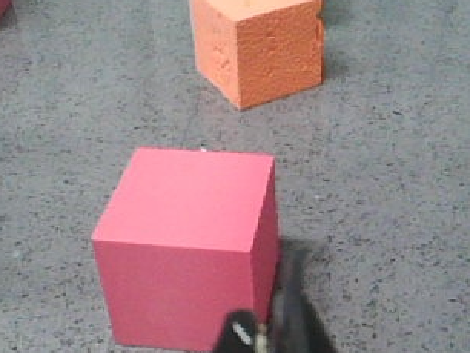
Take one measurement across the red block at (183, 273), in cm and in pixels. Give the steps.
Physical size ≈ 8.3 cm
Endpoints: (179, 349), (190, 150)
Size in the image = √((190 − 179)² + (349 − 150)²) = 199 px
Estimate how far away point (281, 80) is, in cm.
46.5
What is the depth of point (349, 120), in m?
0.45
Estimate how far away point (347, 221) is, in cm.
37.5
